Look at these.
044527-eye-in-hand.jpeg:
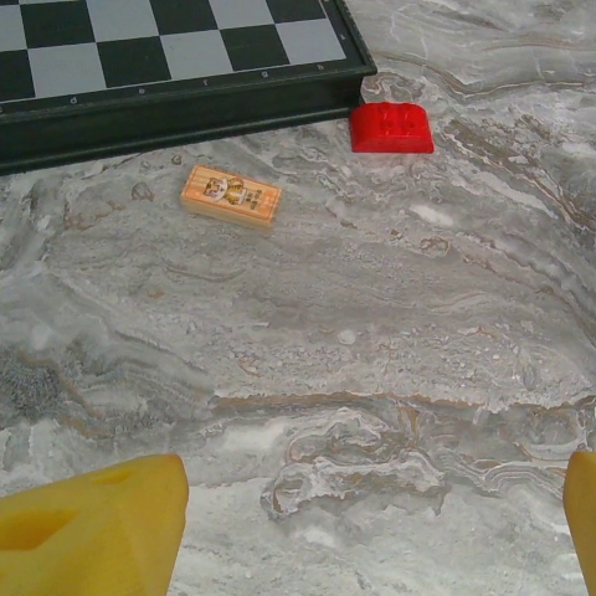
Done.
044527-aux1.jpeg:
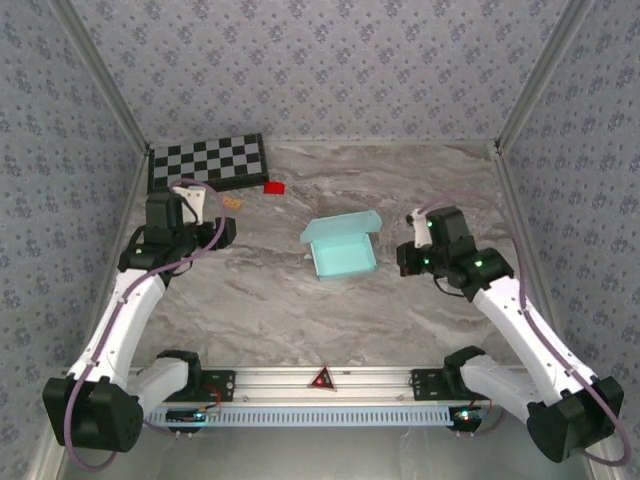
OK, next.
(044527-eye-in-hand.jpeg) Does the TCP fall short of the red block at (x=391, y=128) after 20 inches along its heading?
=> No
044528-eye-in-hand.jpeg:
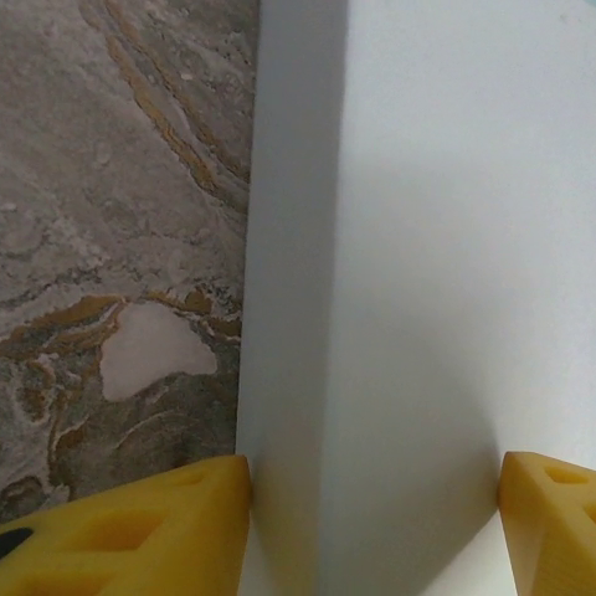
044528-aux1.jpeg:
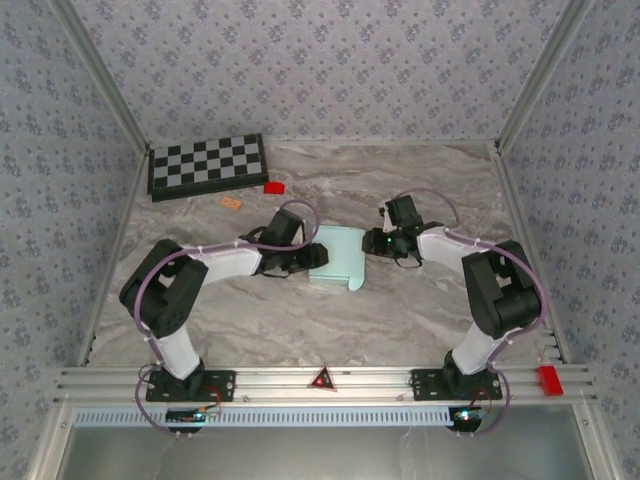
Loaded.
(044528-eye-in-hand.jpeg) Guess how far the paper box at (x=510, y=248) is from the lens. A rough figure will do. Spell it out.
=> Four inches
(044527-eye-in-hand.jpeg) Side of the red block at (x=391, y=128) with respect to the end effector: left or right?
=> Right
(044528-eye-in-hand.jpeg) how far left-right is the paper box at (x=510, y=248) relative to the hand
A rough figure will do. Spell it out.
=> One inch to the right
